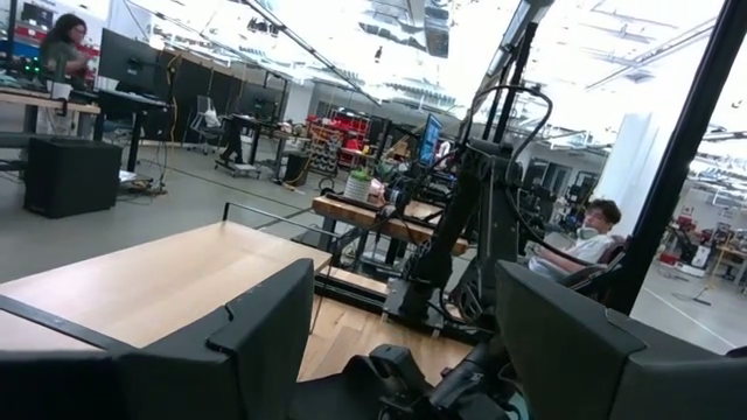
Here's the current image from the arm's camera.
Operator: How far should the hand move laterally to line up with the textured black strap seen at column 25, row 310?
Robot: left: 29.3cm
Operator: distance from camera to the textured black strap seen at column 25, row 310?
Robot: 30.1cm
